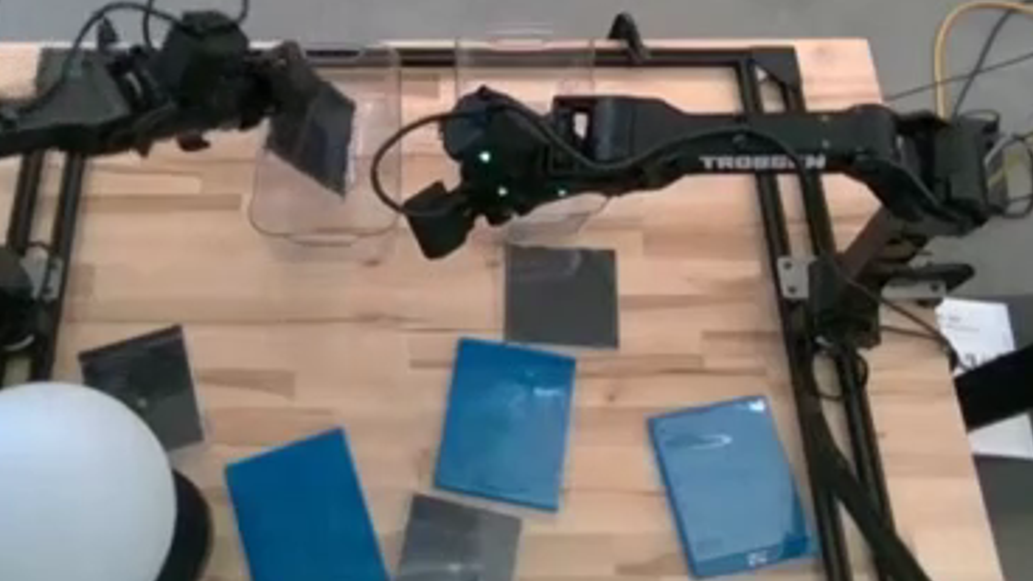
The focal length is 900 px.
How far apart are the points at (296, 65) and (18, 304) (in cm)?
37.8
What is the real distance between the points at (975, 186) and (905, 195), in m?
0.053
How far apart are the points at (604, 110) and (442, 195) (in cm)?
17.0
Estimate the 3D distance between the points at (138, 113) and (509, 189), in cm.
33.7
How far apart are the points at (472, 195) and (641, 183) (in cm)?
17.2
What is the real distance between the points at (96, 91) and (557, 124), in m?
0.401
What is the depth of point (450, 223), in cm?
81.2
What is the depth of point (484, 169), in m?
0.818
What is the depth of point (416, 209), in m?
0.803
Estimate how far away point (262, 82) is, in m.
0.912
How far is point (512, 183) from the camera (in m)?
0.798
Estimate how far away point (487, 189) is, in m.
0.825
